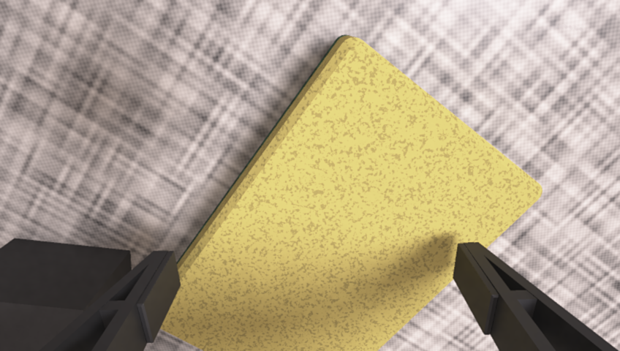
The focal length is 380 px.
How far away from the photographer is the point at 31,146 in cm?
11.5

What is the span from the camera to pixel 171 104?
11.1cm

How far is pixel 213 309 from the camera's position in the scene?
0.109 meters

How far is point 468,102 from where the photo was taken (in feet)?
0.364

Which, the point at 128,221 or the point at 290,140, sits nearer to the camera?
the point at 290,140

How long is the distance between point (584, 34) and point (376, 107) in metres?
0.067

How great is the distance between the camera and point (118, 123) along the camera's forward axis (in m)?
0.113

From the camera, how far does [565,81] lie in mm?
109

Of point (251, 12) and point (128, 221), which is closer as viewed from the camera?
point (251, 12)

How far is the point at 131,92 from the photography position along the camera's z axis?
0.359ft

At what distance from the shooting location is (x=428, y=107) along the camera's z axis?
8.7 cm

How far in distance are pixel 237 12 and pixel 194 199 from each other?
59 millimetres

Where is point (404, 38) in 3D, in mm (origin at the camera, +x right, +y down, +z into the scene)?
(26, -38, 104)

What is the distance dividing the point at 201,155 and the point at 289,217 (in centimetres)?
3.9

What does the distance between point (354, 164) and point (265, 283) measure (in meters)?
0.042

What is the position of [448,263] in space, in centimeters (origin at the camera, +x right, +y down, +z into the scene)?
(3.8, 2.4, 10.3)

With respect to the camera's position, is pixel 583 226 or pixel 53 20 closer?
pixel 53 20
